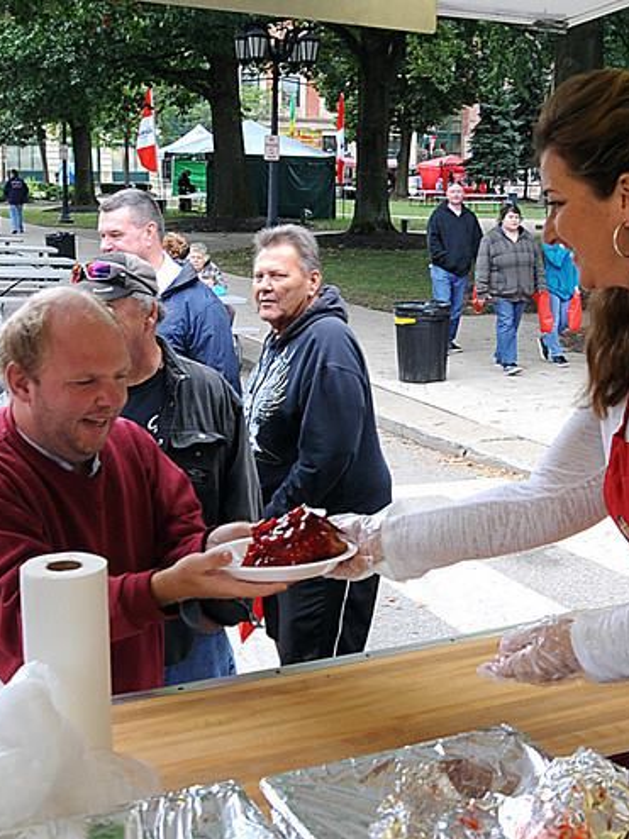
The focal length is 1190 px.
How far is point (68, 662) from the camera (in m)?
1.518
